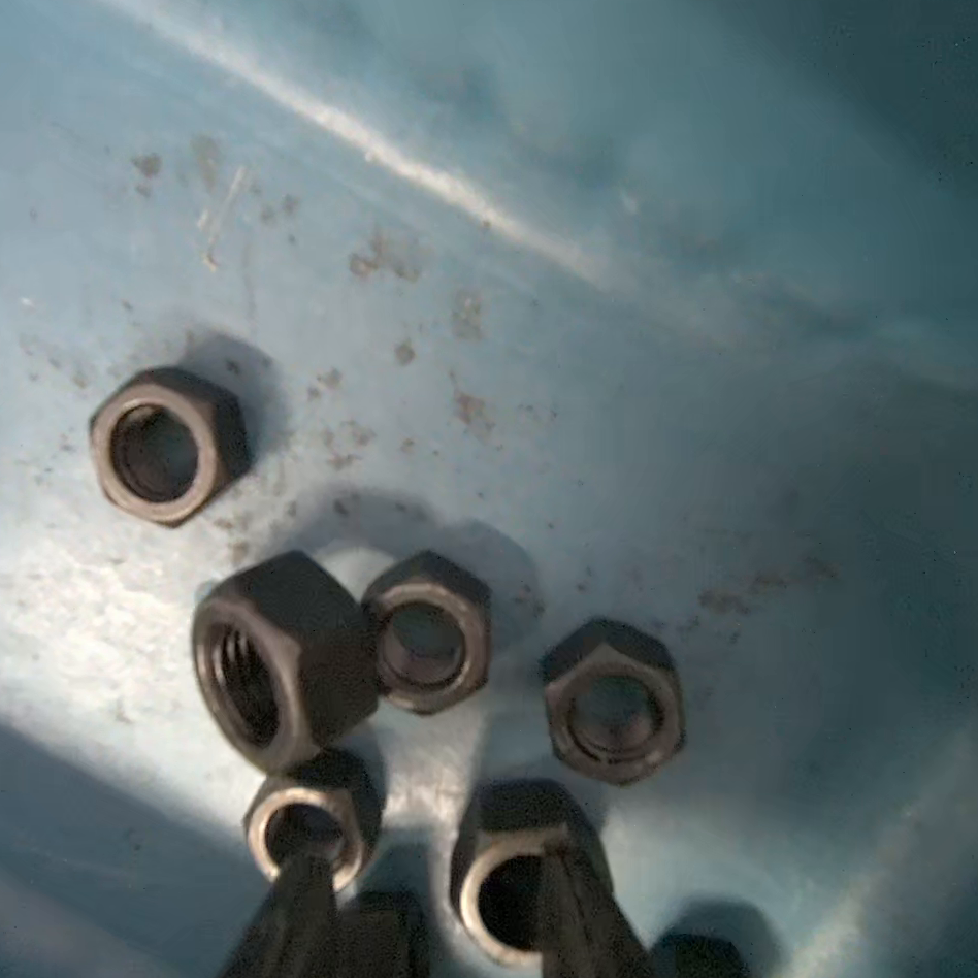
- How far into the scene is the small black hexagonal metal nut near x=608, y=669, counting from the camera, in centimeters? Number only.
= 8.9
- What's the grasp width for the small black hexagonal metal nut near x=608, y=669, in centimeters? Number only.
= 1.7
